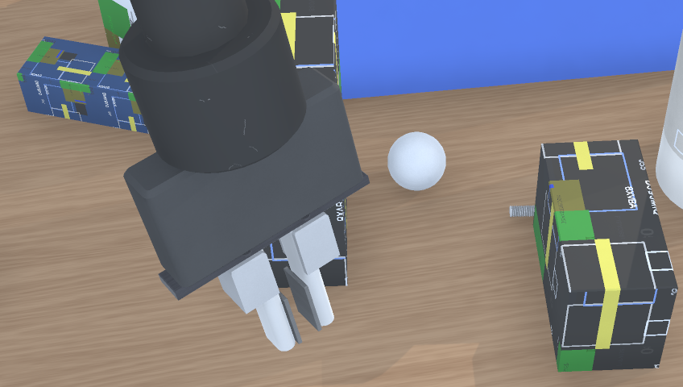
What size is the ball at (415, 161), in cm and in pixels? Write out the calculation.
Actual span ≈ 3.9 cm
Edge pixels: (387, 161), (445, 161)
Span in pixels = 445 - 387 = 58 px
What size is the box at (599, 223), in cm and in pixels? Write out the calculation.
Actual span ≈ 14.0 cm
Edge pixels: (585, 142), (624, 368)
Span in pixels = √((624 - 585)² + (368 - 142)²) = 229 px
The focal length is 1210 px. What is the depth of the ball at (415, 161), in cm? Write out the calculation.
Distance from the camera = focal length × actual span / span in pixels = 1210 × 3.9 / 58 = 81.4 cm
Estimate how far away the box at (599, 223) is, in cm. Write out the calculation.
Distance from the camera = focal length × actual span / span in pixels = 1210 × 14.0 / 229 = 74.0 cm
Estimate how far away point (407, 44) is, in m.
0.870
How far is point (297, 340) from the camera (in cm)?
62.2
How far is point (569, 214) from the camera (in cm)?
70.8
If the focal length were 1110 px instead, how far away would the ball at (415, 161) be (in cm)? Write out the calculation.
Distance from the camera = focal length × actual span / span in pixels = 1110 × 3.9 / 58 = 74.6 cm
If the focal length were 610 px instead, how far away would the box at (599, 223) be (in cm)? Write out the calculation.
Distance from the camera = focal length × actual span / span in pixels = 610 × 14.0 / 229 = 37.3 cm
